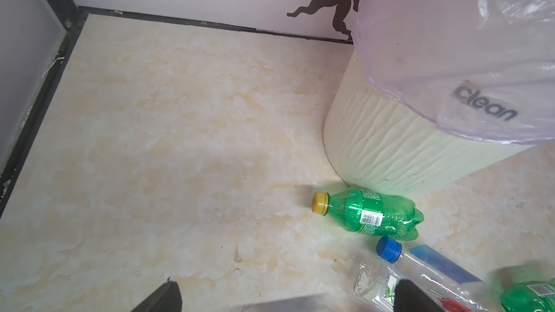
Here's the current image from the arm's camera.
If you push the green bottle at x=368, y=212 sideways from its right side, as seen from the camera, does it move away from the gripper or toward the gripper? toward the gripper
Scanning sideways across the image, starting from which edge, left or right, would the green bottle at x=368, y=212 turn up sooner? right
